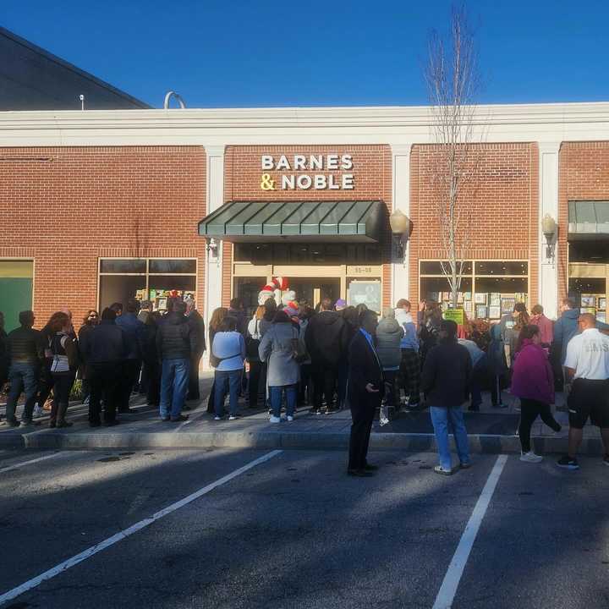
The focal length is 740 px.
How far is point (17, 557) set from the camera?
5.56 m

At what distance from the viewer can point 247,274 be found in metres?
18.0

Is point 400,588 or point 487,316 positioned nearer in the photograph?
point 400,588

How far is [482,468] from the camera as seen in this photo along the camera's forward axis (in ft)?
28.5

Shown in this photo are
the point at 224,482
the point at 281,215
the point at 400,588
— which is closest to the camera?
the point at 400,588

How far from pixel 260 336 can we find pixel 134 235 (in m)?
6.83

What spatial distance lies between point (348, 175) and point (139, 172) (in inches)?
200

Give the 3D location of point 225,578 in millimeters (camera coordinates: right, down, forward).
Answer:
(-540, 1867, 5051)

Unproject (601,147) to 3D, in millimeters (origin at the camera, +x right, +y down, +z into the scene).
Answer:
(6758, -3566, 16828)

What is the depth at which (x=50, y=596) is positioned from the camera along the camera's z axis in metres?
4.75

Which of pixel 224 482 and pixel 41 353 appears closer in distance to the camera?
pixel 224 482

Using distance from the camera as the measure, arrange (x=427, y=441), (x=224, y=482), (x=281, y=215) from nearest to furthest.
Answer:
1. (x=224, y=482)
2. (x=427, y=441)
3. (x=281, y=215)

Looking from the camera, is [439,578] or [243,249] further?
[243,249]

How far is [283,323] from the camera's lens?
36.4 feet

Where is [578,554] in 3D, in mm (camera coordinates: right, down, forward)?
(2034, 1858, 5504)

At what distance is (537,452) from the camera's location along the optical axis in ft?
31.3

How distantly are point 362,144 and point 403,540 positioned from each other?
13.1m

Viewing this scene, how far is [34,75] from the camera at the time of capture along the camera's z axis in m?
26.0

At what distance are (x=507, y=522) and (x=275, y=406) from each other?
5232mm

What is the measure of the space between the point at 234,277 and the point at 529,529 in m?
12.6

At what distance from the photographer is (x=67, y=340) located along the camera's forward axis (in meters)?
10.9

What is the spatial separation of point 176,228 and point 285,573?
13.6 meters

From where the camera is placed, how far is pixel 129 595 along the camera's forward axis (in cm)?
475
